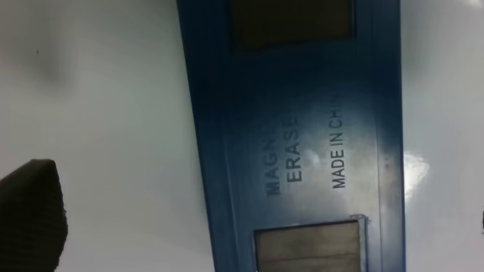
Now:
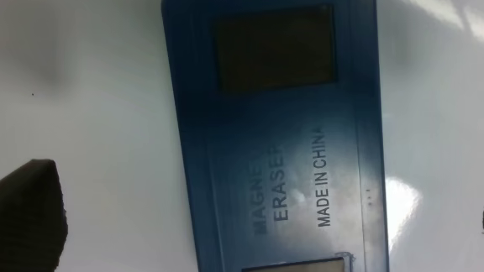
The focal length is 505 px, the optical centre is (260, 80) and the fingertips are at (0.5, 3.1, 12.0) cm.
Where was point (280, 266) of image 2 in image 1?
[292, 228]
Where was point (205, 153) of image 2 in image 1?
[217, 113]
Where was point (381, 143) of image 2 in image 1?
[400, 103]
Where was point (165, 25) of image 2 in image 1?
out of view
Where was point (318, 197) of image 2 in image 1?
[333, 158]
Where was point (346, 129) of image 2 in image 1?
[363, 89]
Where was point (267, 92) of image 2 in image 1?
[282, 49]
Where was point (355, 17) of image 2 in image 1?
out of view
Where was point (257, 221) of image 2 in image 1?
[270, 182]
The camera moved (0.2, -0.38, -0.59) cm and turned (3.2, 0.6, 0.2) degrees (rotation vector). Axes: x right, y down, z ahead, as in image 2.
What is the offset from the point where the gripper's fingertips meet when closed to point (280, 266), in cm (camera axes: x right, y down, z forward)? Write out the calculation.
Match in image 1: (292, 228)
Lens distortion: small
Corrected for the turn = (292, 228) rotated by (-3.2, -0.6, -0.2) degrees = (288, 259)
Parallax in x = 288 - 280 = 8 px, too small to triangulate
Estimated depth: about 13.7 cm
Right of the camera = (x - centre x) * depth / focal length = (280 - 260) * 13.7 / 505 = 0.5 cm
Down from the camera = (y - centre y) * depth / focal length = (266 - 80) * 13.7 / 505 = 5.0 cm
From the fingertips = (right, down, depth) - fingertips = (0.5, 5.0, 13.7) - (0.5, 3.1, 12.0) = (0.0, 1.9, 1.7) cm
Between the fingers? no
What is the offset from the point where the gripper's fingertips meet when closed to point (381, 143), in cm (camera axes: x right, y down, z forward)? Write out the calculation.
Match in image 1: (400, 103)
Lens distortion: small
Corrected for the turn = (400, 103) rotated by (-3.2, -0.6, -0.2) degrees = (395, 131)
Parallax in x = 395 - 381 = 14 px
Pixels from centre = 395 - 260 = 135 px
Depth = (focal length * move right - pixels from centre * move ahead) / parallax = (505 * 0.2 - 135 * (-0.59)) / 14 = (101 - (-79.65)) / 14 = 180.65 / 14 = 12.9 cm
Right of the camera = (x - centre x) * depth / focal length = (381 - 260) * 12.9 / 505 = 3.1 cm
Down from the camera = (y - centre y) * depth / focal length = (143 - 80) * 12.9 / 505 = 1.6 cm
From the fingertips = (right, down, depth) - fingertips = (3.1, 1.6, 12.9) - (0.5, 3.1, 12.0) = (2.6, -1.5, 0.9) cm
Between the fingers? maybe
